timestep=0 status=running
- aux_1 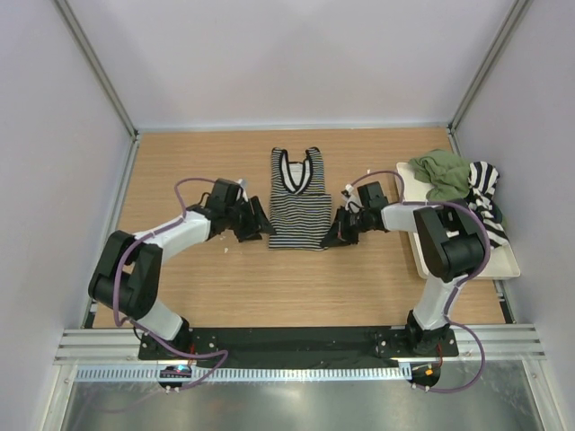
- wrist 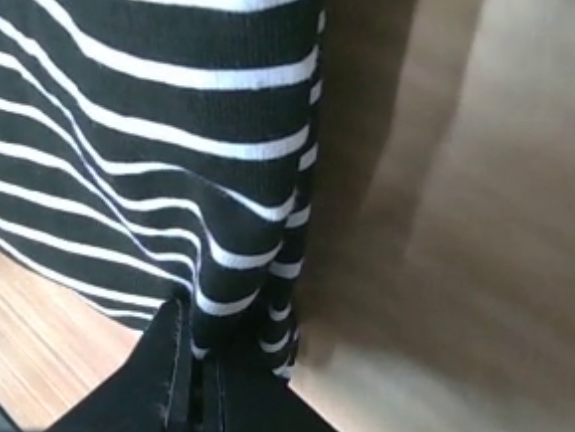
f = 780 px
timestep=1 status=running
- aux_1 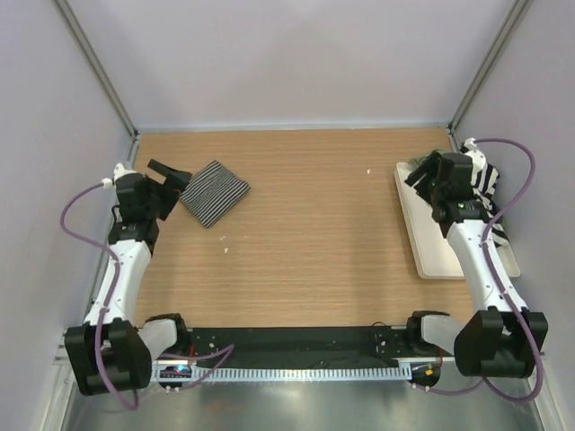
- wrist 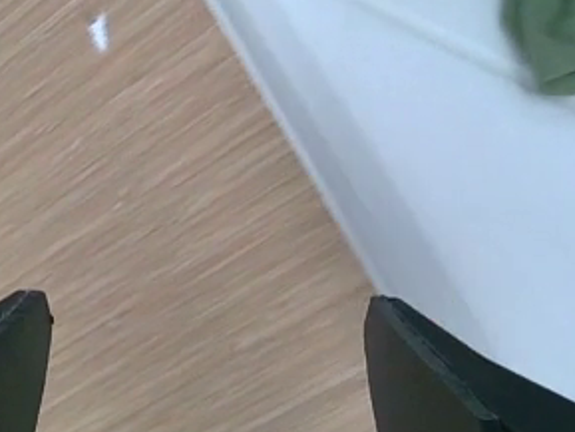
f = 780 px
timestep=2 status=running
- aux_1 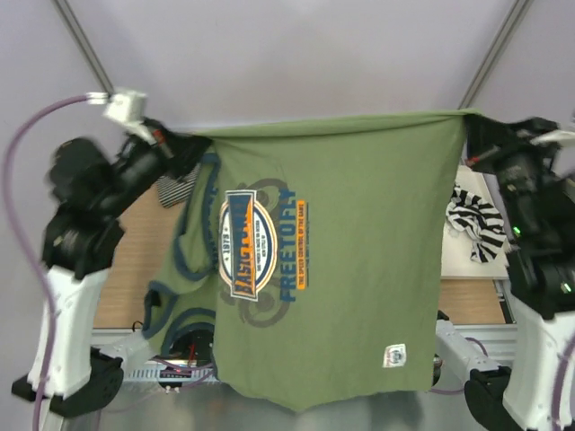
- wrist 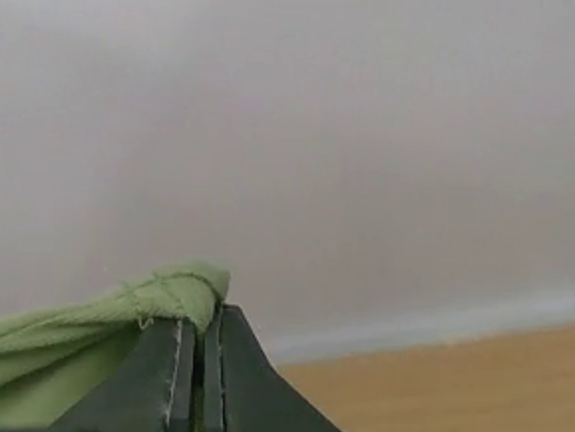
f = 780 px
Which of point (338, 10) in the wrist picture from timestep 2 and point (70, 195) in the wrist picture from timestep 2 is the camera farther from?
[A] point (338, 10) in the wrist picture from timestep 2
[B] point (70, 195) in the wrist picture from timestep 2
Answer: [B] point (70, 195) in the wrist picture from timestep 2
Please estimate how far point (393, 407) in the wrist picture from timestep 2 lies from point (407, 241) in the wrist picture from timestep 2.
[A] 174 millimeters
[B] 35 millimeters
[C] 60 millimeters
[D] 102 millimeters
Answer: [A] 174 millimeters
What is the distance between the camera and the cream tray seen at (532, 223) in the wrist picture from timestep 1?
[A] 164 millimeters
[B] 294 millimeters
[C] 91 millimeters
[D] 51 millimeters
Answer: [B] 294 millimeters
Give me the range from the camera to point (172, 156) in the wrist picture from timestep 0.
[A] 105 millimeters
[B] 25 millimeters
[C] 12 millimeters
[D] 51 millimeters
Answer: [A] 105 millimeters
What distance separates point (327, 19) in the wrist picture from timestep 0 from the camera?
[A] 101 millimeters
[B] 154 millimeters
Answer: [A] 101 millimeters
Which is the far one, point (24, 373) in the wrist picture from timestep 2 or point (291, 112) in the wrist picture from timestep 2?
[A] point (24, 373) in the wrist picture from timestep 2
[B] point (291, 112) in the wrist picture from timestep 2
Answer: [B] point (291, 112) in the wrist picture from timestep 2
